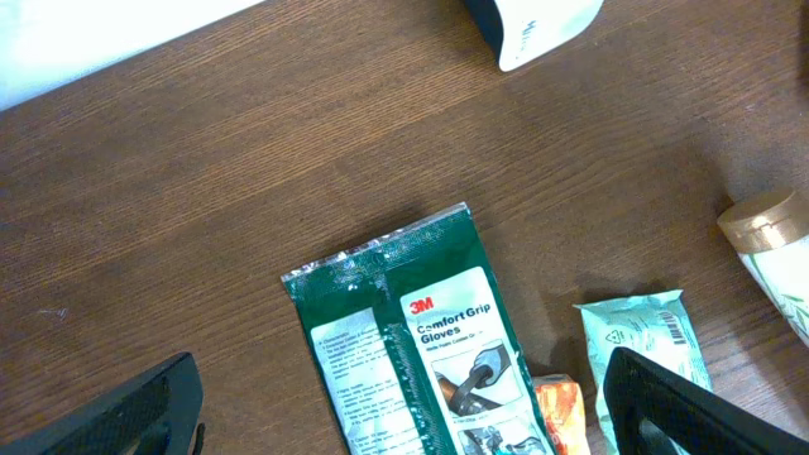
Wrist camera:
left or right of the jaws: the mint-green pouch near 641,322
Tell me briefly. Confirmed: right.
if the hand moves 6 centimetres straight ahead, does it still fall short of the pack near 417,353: yes
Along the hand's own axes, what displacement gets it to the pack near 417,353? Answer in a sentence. You'd move 0.8 centimetres to the right, 12.1 centimetres down and 13.7 centimetres forward.
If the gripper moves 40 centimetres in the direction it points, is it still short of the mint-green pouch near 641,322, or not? no
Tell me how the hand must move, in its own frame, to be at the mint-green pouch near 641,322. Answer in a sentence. It's 15.9 centimetres to the right, 10.6 centimetres down and 14.8 centimetres forward in the gripper's frame.
